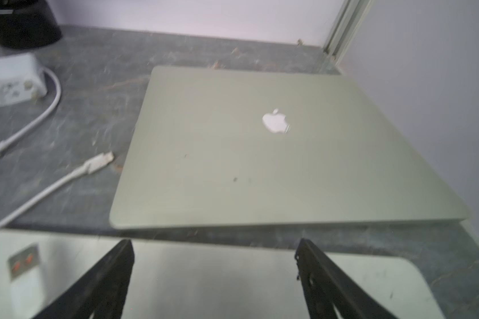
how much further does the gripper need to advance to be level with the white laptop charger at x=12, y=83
151 mm.
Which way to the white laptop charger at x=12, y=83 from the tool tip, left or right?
Left.
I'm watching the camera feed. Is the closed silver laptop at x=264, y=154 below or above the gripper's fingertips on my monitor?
Above.
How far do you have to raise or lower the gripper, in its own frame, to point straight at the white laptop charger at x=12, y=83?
Up: 49 mm.
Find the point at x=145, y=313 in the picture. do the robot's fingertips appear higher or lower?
Higher.
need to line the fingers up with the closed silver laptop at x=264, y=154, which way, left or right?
Right.
